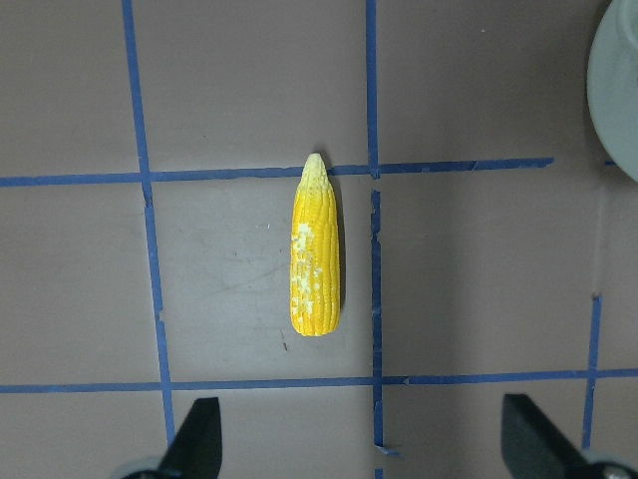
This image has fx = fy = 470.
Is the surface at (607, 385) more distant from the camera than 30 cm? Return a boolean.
True

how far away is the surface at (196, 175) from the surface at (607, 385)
51.6 cm.

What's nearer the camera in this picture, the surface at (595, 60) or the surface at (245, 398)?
The surface at (595, 60).

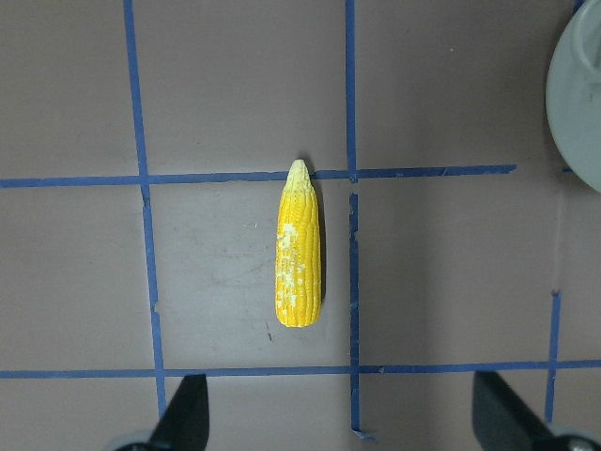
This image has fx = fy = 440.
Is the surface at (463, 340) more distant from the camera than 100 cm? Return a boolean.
False

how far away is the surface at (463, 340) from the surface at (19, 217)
54.8 cm.

